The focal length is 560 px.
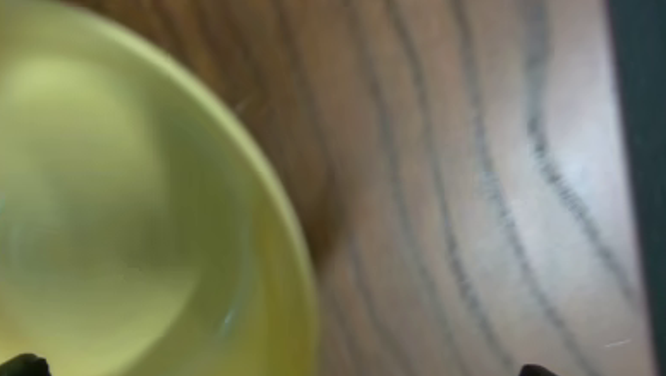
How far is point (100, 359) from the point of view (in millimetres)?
140

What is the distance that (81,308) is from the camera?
0.136 metres

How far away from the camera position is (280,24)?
0.411 ft

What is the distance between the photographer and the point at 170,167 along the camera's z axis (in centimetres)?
12.8

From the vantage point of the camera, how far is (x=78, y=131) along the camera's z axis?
12.4cm

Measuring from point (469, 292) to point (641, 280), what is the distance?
0.142 ft

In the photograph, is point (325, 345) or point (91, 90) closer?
point (91, 90)

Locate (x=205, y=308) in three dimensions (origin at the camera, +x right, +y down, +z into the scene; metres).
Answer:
(-0.033, 0.031, 0.139)

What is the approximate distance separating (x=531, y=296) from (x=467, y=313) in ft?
0.054

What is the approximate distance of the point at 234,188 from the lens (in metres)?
0.130

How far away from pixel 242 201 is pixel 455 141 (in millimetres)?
52

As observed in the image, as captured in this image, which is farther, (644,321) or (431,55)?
(644,321)

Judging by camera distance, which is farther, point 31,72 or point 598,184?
point 598,184

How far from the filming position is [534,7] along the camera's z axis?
5.09 inches

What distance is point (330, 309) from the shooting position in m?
0.144

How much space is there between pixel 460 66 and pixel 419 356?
0.074m

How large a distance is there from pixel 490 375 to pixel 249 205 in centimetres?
8.0

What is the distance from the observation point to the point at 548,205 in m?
0.141

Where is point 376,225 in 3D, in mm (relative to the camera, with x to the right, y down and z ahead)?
(10, 9, 139)

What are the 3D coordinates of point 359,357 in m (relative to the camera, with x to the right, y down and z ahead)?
(0.007, 0.045, 0.147)

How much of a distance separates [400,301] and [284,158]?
4.8cm
